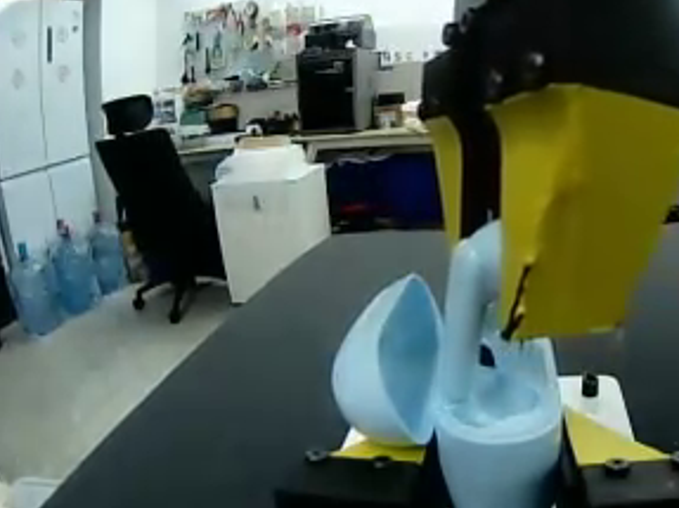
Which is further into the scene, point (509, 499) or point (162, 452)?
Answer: Point (162, 452) lies farther out.
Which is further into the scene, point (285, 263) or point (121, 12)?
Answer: Point (121, 12) lies farther out.
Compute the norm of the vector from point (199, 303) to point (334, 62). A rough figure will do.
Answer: It's about 1.5 meters.
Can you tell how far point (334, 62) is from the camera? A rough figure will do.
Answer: 2.6 meters, roughly.
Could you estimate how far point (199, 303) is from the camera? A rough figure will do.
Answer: Somewhere near 2.6 meters.
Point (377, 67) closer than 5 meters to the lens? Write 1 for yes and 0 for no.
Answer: 1
